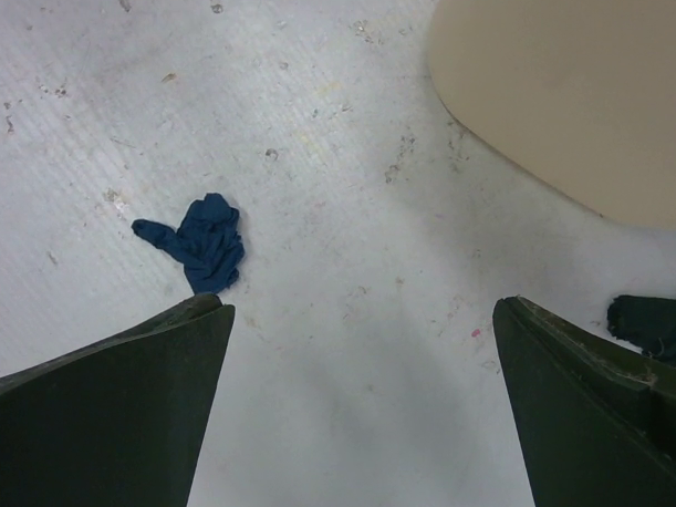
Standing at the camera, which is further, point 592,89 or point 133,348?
point 592,89

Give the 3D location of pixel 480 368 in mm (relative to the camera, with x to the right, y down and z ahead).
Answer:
(81, 65, 268)

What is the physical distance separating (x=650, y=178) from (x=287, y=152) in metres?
0.167

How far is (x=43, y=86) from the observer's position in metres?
0.241

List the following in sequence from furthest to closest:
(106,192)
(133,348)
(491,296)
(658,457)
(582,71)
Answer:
(491,296) → (106,192) → (582,71) → (133,348) → (658,457)

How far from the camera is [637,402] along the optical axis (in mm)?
69

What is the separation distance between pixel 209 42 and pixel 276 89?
40mm

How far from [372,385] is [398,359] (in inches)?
0.81

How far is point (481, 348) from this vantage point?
267mm

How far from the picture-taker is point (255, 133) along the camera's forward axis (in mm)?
251

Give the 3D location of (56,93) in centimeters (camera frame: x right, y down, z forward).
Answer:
(-13.7, -7.8, 24.1)

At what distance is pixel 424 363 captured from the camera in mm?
265

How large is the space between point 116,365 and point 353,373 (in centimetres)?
18.4

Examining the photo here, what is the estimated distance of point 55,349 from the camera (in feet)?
0.815

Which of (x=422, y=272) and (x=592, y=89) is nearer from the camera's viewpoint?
(x=592, y=89)

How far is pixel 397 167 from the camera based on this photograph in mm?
258

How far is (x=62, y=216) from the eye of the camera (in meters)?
0.245

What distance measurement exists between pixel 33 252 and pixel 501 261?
0.797 feet

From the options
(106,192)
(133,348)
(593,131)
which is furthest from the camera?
(106,192)

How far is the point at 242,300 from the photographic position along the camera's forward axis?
0.255m

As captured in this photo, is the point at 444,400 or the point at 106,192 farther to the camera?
the point at 444,400

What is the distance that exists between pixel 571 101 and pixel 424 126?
9.9 cm

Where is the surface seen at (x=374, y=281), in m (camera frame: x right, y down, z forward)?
(0.020, 0.015, 0.260)
